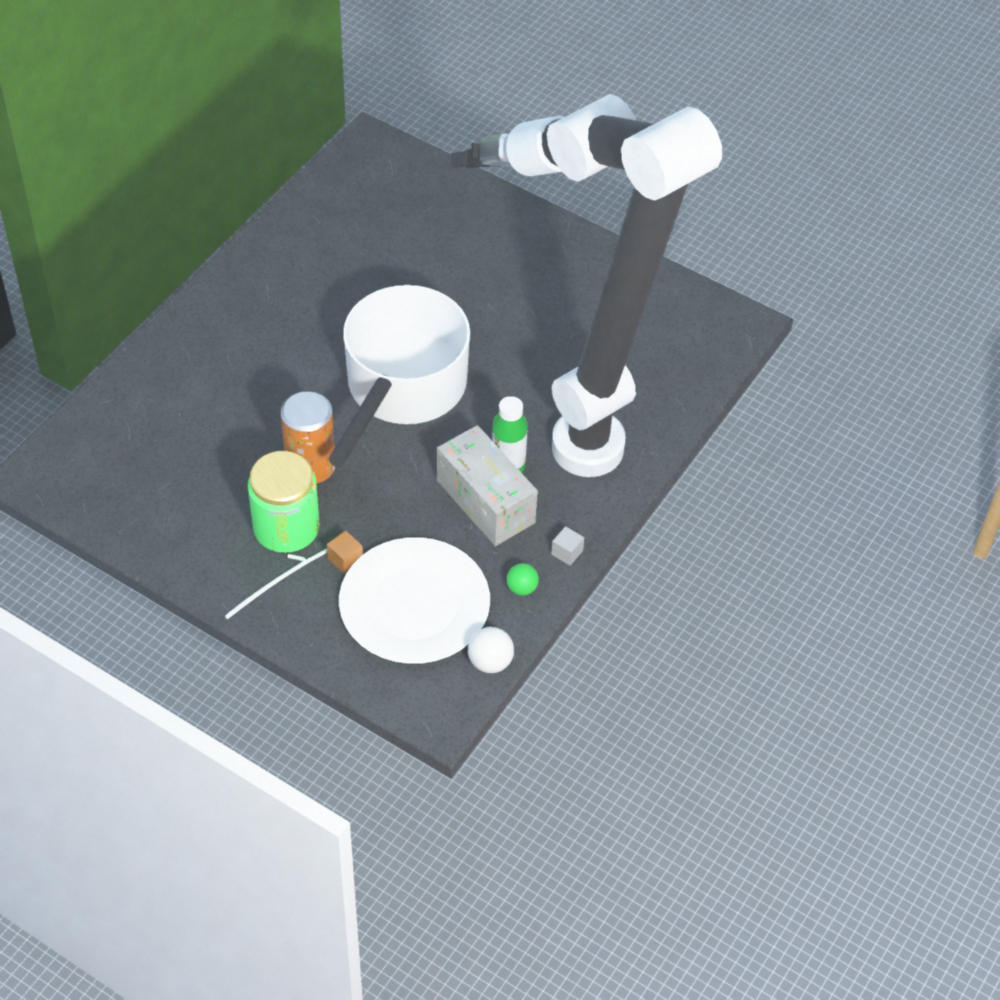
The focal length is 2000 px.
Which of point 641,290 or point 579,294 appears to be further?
point 579,294

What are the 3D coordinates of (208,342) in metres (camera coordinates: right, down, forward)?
(-0.409, -0.221, 2.809)

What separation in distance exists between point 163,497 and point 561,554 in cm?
53.2

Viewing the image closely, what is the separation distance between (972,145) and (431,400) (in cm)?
204.4

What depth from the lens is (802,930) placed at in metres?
3.214

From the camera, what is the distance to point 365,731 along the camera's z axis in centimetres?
340.9

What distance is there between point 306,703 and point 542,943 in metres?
0.591

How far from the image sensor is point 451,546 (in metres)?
2.595

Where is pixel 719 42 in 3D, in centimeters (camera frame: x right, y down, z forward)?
(49.1, -102.3, 447.7)

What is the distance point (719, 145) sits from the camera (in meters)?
2.166

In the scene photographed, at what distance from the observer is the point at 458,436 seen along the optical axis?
2628 millimetres

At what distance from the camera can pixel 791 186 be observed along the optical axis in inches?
165.88

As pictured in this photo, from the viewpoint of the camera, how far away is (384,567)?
2.580 metres

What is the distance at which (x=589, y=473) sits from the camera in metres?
2.676

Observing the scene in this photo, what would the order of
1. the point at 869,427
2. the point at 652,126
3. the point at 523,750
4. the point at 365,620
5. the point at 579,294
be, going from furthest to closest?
1. the point at 869,427
2. the point at 523,750
3. the point at 579,294
4. the point at 365,620
5. the point at 652,126

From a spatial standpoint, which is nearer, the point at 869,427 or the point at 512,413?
the point at 512,413

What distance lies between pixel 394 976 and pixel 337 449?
1.013m
